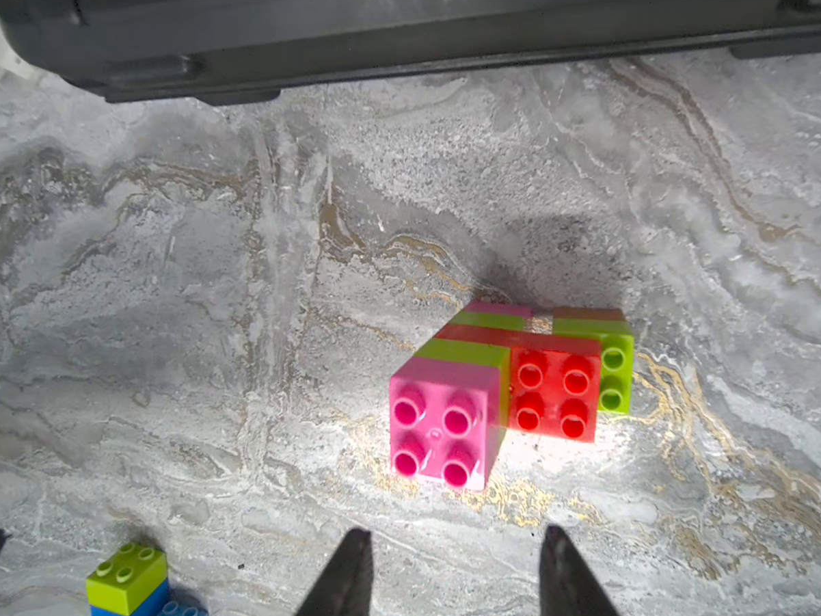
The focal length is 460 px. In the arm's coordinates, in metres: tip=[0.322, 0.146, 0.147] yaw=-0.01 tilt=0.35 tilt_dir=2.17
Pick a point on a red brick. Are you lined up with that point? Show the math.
Red brick: at (552, 391)
Where the gripper would land: (490, 450)
Offset right in the picture ≈ 0.017 m
Offset up in the picture ≈ 0.004 m
Picture right, in the arm's axes = (cos(yaw), sin(yaw)) = (cos(-0.01), sin(-0.01)) = (1.000, -0.010)
Picture up, in the arm's axes = (-sin(yaw), cos(yaw)) = (0.010, 1.000)
Move = offset right · picture right + offset up · picture up = 0.017 · (1.000, -0.010) + 0.004 · (0.010, 1.000) = (0.017, 0.004) m
Goal = tip + move = (0.322, 0.146) + (0.017, 0.004) = (0.339, 0.150) m
Length of the move = √(0.017² + 0.004²) = 0.017 m
Lined up (within 0.02 m)? 0.017 < 0.02, so yes
